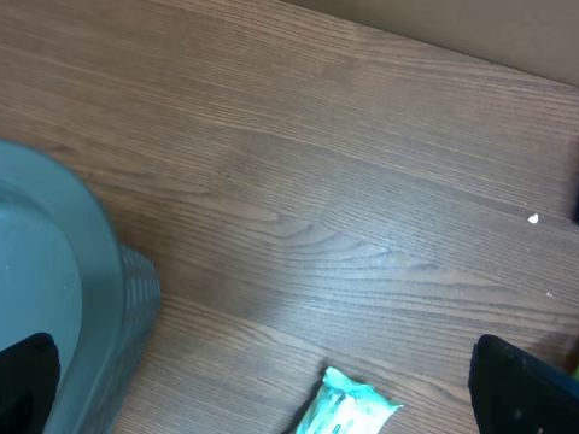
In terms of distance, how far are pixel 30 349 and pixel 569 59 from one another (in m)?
0.559

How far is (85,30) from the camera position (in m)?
0.463

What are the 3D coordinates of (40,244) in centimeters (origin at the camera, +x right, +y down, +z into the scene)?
(-27.4, 3.0, 40.9)

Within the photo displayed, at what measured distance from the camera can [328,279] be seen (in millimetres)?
443

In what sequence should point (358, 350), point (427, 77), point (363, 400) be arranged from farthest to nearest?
1. point (427, 77)
2. point (358, 350)
3. point (363, 400)

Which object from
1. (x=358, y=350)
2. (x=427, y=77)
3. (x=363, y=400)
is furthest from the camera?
(x=427, y=77)

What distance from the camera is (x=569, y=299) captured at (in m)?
0.457

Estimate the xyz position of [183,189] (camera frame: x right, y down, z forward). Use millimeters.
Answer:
(-122, -31, 446)

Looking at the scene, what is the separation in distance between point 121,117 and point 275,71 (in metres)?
0.193

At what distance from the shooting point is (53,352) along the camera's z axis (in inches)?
3.52

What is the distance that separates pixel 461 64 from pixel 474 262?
0.775 ft

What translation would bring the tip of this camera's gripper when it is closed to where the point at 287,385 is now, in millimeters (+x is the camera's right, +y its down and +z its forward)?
(6, 149, 331)

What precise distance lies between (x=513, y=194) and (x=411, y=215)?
120 mm

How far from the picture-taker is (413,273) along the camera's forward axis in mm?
450

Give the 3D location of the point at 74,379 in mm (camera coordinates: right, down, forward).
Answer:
(-93, 70, 161)

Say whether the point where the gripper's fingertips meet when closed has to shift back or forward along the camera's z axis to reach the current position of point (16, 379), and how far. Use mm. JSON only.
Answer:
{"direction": "back", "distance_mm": 20}

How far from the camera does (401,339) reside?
44.0cm

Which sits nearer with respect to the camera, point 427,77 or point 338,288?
point 338,288

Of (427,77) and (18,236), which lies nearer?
(18,236)

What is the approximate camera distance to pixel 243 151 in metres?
0.456

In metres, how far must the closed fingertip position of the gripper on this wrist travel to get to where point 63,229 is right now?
0.118

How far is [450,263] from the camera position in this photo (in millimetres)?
454

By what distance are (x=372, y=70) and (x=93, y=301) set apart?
1.384 ft

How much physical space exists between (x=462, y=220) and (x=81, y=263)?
1.356 ft

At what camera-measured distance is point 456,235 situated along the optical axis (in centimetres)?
45.9

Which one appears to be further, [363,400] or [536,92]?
[536,92]

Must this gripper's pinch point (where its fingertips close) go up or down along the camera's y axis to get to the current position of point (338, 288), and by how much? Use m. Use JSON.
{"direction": "down", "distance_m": 0.046}
